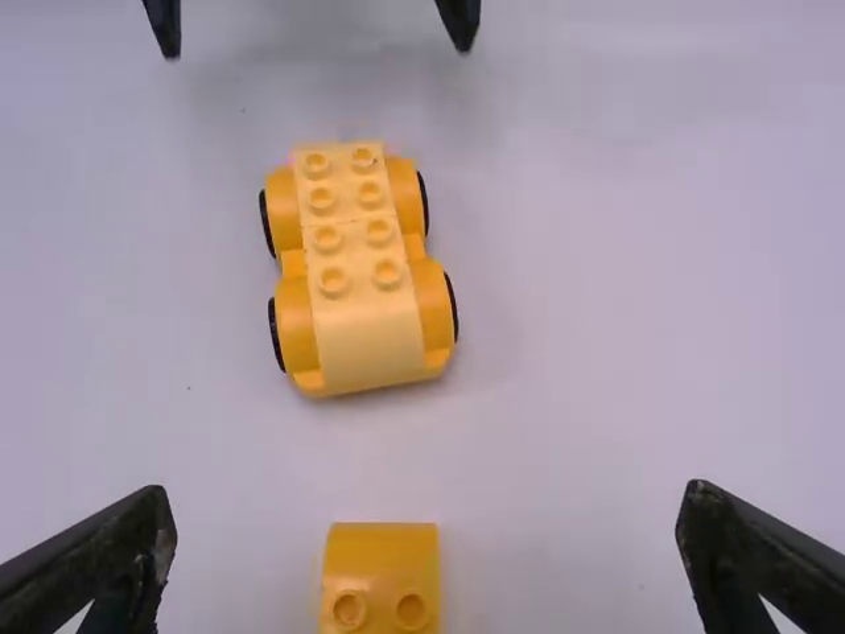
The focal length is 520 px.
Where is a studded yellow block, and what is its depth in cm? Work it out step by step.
Location: (379, 567)
Endpoints: (322, 578), (439, 578)
Span in the image = 439 − 322 = 117 px
Actual span ≈ 3.1 cm
Distance from the camera = focal length × actual span ÷ span in the image = 520 × 3.1 ÷ 117 = 13.8 cm
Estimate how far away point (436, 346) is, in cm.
16.8
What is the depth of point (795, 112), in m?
0.27
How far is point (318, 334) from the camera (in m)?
0.15
